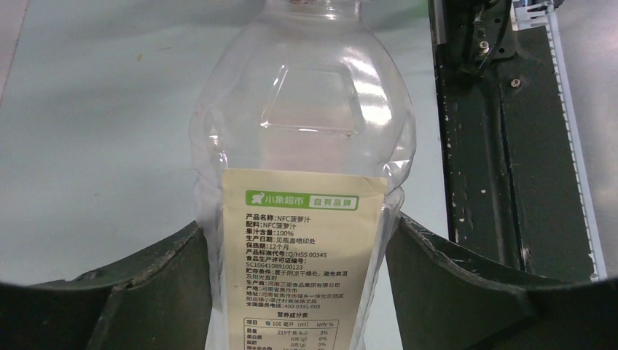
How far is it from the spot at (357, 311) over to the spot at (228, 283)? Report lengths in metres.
Just about 0.050m.
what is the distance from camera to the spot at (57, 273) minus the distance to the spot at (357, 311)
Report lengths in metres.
Close to 0.306m.
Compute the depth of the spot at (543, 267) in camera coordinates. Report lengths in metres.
0.299m, roughly.
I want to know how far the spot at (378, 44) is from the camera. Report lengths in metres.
Depth: 0.400m.
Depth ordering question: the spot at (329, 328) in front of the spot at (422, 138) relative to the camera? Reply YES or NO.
YES
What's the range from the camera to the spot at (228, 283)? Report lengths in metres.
Estimated at 0.110m.
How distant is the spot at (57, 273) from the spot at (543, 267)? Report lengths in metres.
0.588m
